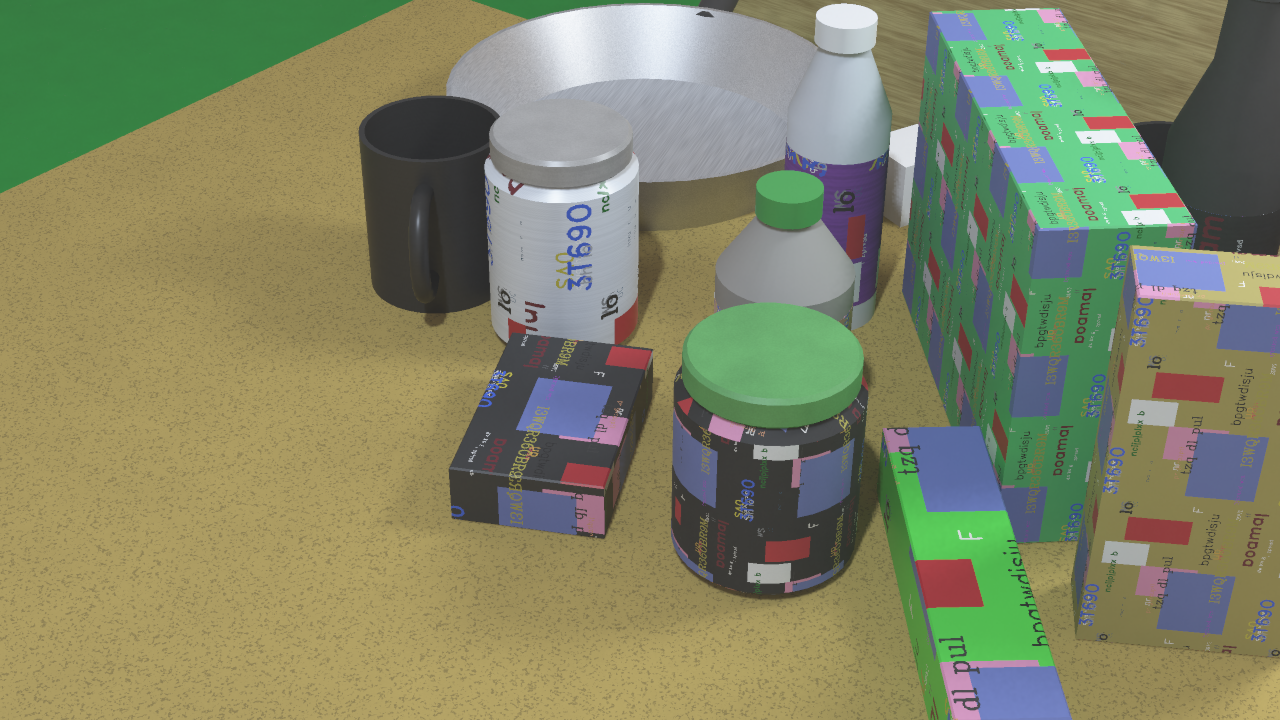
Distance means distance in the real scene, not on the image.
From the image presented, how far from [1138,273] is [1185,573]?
0.14 meters

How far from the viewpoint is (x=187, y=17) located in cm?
283.0

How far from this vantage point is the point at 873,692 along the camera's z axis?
2.550ft

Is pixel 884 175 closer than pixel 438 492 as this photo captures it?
No

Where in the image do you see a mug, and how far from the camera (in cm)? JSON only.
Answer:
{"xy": [427, 202], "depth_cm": 95.3}

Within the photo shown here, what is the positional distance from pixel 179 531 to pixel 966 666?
1.181 ft

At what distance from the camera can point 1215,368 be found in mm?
719

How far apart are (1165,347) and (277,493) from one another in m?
0.41

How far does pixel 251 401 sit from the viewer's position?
3.096 ft

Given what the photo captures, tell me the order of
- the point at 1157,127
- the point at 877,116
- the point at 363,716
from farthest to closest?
the point at 1157,127
the point at 877,116
the point at 363,716

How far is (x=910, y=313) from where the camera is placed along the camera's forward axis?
1.01 meters

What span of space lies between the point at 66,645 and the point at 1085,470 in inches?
17.50

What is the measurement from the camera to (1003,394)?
0.83 meters

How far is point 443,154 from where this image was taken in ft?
3.41

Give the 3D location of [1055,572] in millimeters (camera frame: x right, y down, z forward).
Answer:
(184, 94, 840)

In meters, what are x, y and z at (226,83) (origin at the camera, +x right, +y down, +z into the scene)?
(-0.577, -0.386, 2.648)

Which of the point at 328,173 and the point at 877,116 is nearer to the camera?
the point at 877,116

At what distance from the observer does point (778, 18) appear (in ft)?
5.41

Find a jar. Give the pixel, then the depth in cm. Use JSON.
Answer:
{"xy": [768, 447], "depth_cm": 77.4}
